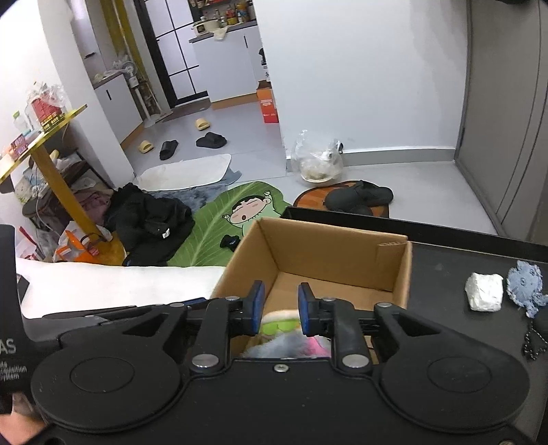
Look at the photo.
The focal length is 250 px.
- Where along the depth axis is the spot at (416, 70), counting from the camera?
- 816mm
- If I'm looking through this camera, how far away is the spot at (166, 284)?
- 338mm
- distance camera the spot at (299, 187)
- 1148mm
